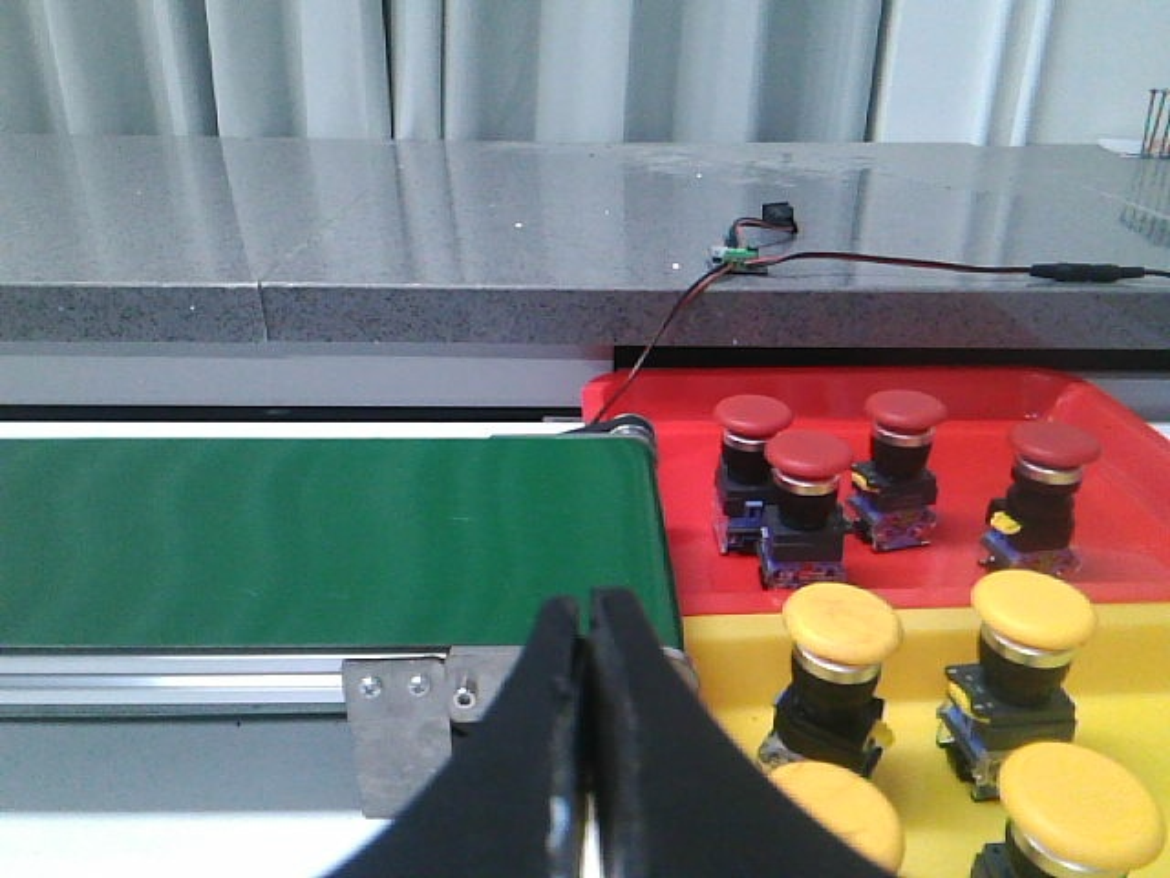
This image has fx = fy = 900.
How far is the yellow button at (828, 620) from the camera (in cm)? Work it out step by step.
True size ≈ 3.7 cm
Edge pixels: (782, 611), (900, 635)
Size in the image = √((900 − 782)² + (635 − 611)²) = 120 px
Depth = focal length × true size / size in the image = 900 × 3.7 / 120 = 27.8 cm
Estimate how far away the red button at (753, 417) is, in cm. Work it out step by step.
True size ≈ 3.6 cm
Edge pixels: (715, 417), (792, 417)
Size in the image = 792 − 715 = 77 px
Depth = focal length × true size / size in the image = 900 × 3.6 / 77 = 42.1 cm
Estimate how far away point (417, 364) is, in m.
0.592
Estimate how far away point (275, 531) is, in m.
0.351
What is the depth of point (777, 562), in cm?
40.8
